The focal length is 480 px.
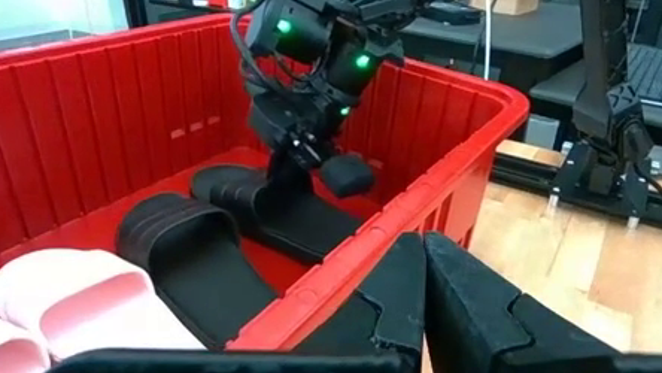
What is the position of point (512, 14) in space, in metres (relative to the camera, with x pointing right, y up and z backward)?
(0.504, 0.479, -1.293)

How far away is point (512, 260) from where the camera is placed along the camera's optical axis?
22.83 inches

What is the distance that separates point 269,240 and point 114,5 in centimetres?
497.6

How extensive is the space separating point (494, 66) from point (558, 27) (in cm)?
31.2

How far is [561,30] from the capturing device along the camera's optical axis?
1157 mm

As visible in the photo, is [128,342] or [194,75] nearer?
[128,342]

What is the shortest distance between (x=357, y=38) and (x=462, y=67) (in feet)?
2.137

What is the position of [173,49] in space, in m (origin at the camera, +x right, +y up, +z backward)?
(-0.200, 0.175, -0.625)

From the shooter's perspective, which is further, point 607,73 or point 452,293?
point 607,73

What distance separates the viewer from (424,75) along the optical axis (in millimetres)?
554

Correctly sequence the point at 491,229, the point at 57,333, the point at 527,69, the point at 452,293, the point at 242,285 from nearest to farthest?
the point at 452,293 → the point at 57,333 → the point at 242,285 → the point at 491,229 → the point at 527,69

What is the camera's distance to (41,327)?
392mm

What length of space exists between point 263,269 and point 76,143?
0.848 ft

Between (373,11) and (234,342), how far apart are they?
35.9cm

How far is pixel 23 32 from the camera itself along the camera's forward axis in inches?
164.95

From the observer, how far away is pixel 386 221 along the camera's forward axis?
28.8cm

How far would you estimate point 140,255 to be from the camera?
1.551 feet

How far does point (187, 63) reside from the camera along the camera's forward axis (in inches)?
25.59

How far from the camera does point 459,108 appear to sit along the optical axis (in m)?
0.537

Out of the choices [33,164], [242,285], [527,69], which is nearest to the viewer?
[242,285]

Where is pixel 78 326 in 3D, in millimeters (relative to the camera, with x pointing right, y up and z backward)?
(-207, -114, -411)

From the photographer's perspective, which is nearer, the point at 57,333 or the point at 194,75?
the point at 57,333

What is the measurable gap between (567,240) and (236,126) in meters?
0.507
